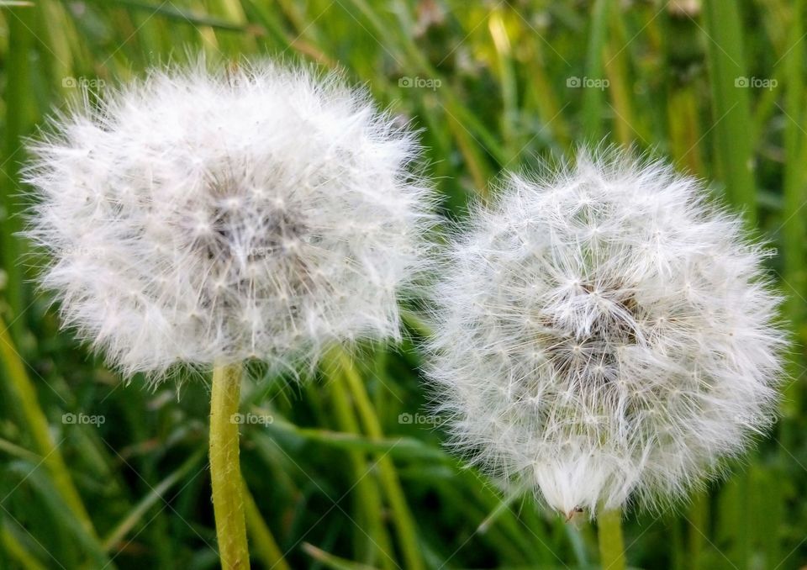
**Checking: how far is the white dandelion puff at (229, 217) from my camera right now?**
146 millimetres or so.

**How far is the spot at pixel (335, 298) from where the picture was taken?**
Somewhere near 147 millimetres.

**The spot at pixel (338, 221) is less than 200 millimetres from camera, true? (Y/N)**
Y.

**Can you tell how far the spot at pixel (365, 322) is from the camera?**
Somewhere near 149 millimetres.

**From where this photo was taken, how far away is the spot at pixel (615, 334)?**
Roughly 154 millimetres.

